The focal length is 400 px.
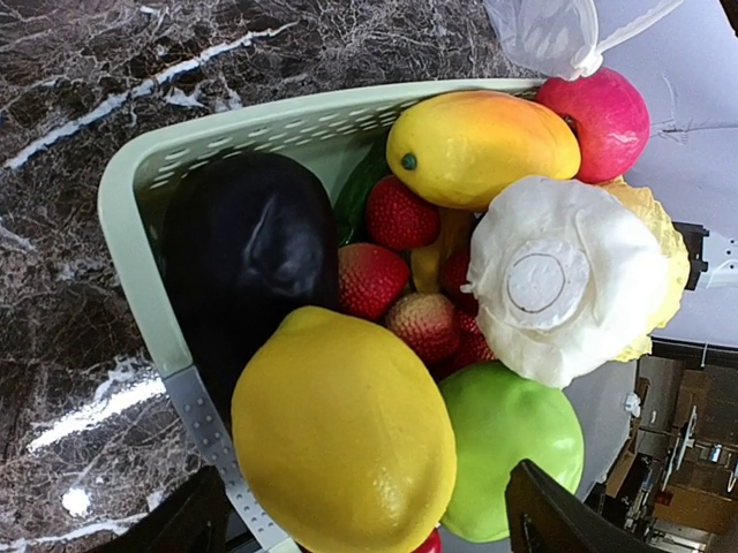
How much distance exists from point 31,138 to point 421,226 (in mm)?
189

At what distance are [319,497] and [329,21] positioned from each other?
0.825 ft

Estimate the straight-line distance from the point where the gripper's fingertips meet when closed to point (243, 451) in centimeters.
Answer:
3.6

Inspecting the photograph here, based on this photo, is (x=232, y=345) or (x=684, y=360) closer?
(x=232, y=345)

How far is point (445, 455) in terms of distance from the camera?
0.318ft

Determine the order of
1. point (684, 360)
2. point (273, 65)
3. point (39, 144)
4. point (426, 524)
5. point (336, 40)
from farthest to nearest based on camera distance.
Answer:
1. point (684, 360)
2. point (336, 40)
3. point (273, 65)
4. point (39, 144)
5. point (426, 524)

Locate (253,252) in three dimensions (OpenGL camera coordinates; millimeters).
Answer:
(-33, 8, -120)

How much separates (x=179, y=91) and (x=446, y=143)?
0.132 meters

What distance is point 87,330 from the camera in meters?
0.151

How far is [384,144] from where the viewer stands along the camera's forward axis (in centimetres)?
22.3

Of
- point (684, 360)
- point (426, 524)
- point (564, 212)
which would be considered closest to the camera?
point (426, 524)

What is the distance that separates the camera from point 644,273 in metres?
0.098

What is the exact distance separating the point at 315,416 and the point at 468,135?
0.384 feet

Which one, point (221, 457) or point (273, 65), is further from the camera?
point (273, 65)

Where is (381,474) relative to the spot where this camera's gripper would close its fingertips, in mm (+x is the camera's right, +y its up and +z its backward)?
(3, 8, 7)

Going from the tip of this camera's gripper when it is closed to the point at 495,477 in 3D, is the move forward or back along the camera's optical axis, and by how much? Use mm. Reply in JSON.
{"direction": "forward", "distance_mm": 28}

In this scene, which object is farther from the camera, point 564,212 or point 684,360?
point 684,360

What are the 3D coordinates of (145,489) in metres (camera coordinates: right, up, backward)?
(-0.112, -0.111, -0.167)

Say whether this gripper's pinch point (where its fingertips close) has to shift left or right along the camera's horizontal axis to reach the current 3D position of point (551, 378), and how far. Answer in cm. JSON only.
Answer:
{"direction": "right", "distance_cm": 6.1}

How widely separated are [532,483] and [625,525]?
3730 millimetres

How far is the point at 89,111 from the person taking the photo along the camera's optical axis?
0.469 ft

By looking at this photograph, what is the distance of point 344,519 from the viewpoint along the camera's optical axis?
0.085 metres

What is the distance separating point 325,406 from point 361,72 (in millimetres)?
215

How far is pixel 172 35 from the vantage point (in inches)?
6.33

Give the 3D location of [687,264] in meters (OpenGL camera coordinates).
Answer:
(0.222, 0.009, -0.203)

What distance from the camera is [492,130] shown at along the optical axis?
14.6 cm

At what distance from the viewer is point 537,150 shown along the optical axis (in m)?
0.155
